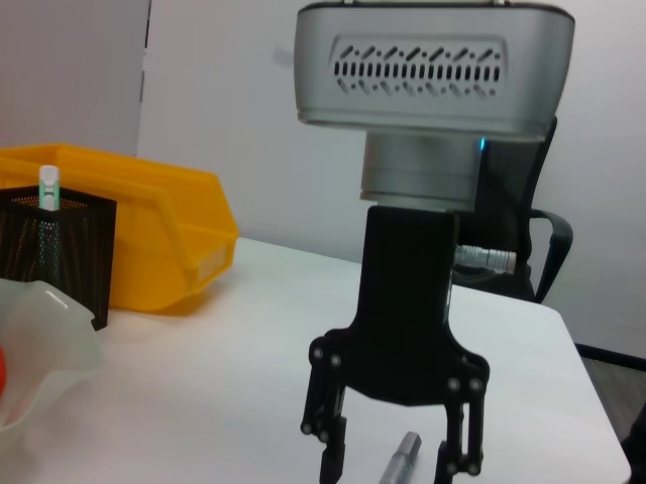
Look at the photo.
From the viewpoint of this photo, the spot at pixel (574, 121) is 93 inches away.
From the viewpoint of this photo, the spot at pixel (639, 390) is 98 inches away.
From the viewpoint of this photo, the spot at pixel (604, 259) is 98 inches away.
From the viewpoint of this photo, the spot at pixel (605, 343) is 102 inches away.
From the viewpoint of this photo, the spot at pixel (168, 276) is 21 inches away.
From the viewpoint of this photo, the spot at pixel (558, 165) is 95 inches away.
